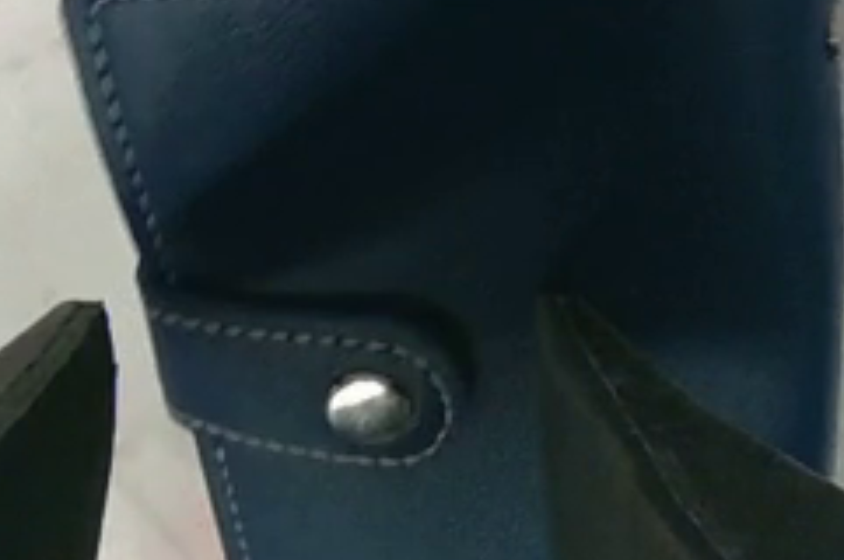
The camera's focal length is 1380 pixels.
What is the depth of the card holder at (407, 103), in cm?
14.7
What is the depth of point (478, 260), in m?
0.142
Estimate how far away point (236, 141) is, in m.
0.142
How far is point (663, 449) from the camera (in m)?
0.104
